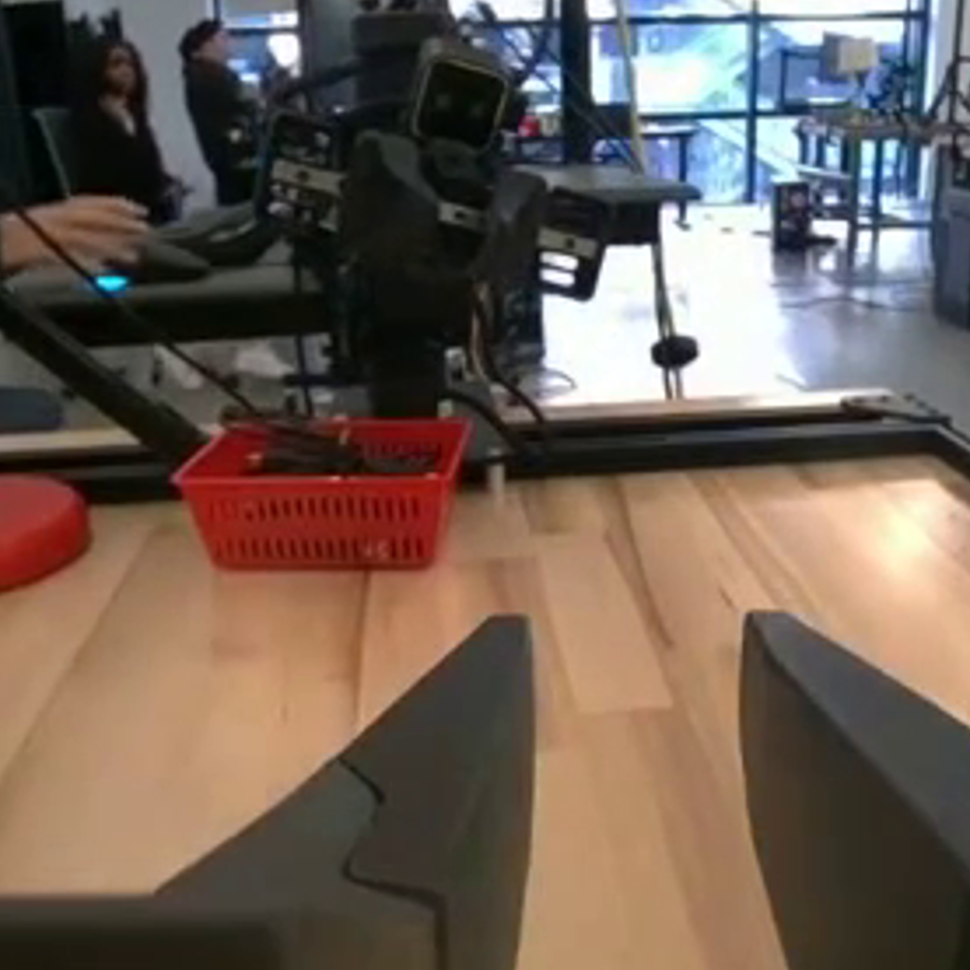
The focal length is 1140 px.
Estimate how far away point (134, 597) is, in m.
0.601
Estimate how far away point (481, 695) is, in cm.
8.4
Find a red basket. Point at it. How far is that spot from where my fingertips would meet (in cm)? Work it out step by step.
Where the fingertips would meet: at (646, 659), depth ~ 10.9 cm
Red basket: at (278, 523), depth ~ 61.0 cm
Forward = object depth - fingertip depth = 61.0 - 10.9 = 50.1 cm
Right of the fingertips ~ -14.9 cm
Down from the fingertips ~ 1.3 cm
Total distance = sqrt(forward**2 + right**2 + down**2) = sqrt(50.1**2 + (-14.9)**2 + 1.3**2) = 52.3 cm
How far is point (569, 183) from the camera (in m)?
0.592
